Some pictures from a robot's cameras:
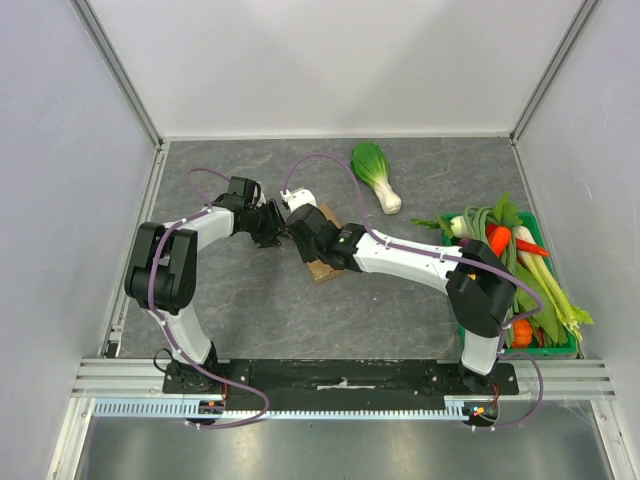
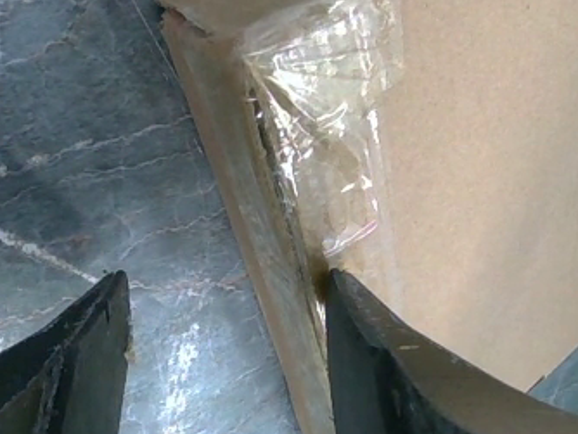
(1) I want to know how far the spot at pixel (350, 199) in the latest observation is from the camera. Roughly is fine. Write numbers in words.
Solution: Fourteen centimetres.
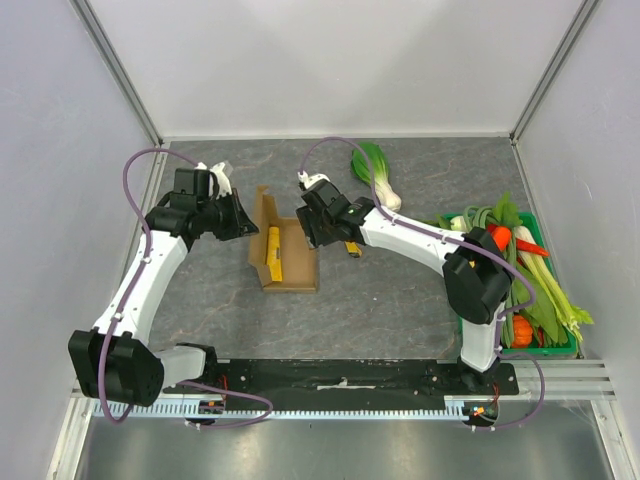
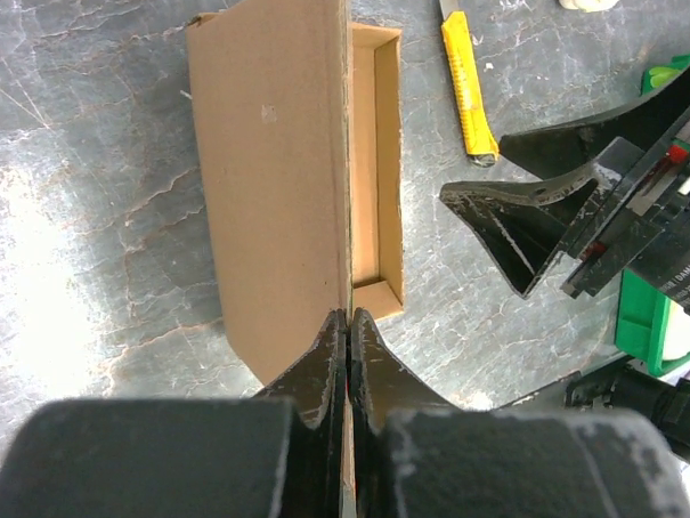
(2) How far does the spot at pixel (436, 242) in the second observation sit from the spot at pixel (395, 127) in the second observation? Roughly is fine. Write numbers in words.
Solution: Four centimetres.
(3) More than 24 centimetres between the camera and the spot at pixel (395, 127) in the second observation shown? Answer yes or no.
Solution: No.
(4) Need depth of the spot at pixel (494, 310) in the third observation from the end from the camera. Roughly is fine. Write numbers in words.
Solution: Twenty-two centimetres.
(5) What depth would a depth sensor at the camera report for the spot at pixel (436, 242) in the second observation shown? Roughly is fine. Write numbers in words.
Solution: Seventeen centimetres.
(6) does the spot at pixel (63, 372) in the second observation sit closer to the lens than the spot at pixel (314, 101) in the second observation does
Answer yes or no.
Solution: Yes.
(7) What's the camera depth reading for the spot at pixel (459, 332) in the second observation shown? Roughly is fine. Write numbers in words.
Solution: Twenty-one centimetres.
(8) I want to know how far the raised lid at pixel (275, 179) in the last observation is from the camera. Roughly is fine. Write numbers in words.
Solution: Eighteen centimetres.
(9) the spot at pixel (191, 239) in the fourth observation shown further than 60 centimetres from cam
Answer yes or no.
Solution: No.
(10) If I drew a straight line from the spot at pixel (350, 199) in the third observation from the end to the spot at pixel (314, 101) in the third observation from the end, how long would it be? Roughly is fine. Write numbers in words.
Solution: Three centimetres.
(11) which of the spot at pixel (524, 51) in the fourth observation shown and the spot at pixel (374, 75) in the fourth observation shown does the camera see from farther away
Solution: The spot at pixel (524, 51) in the fourth observation shown.
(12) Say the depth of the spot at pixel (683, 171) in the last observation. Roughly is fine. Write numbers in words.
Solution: Fifteen centimetres.
